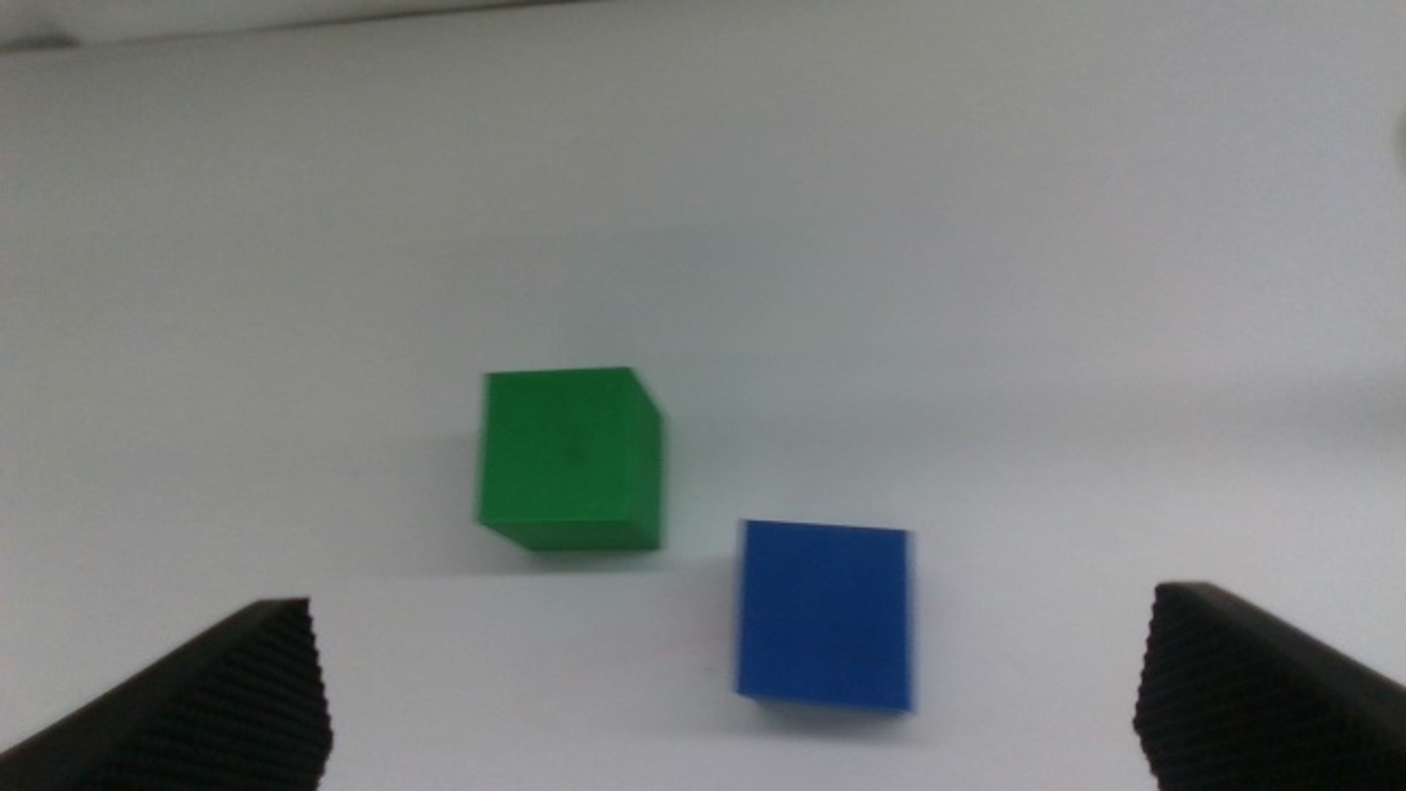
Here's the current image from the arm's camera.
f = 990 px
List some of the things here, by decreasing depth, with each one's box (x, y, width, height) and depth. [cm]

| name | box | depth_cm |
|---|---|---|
| green cube | [479, 367, 184, 185] | 31.6 |
| blue cube | [736, 521, 178, 191] | 28.6 |

